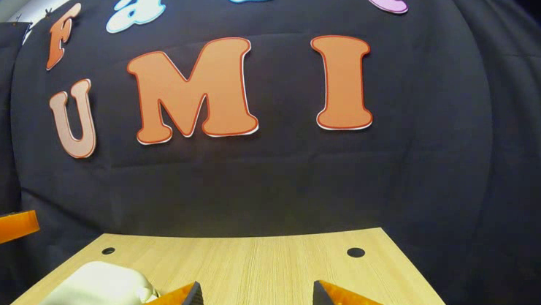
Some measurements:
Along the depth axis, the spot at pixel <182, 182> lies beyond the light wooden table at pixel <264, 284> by 21.3 cm.
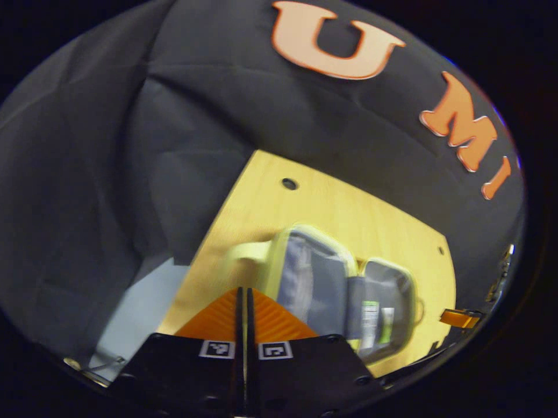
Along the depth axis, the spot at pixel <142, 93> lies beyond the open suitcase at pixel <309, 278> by 5.8 cm.
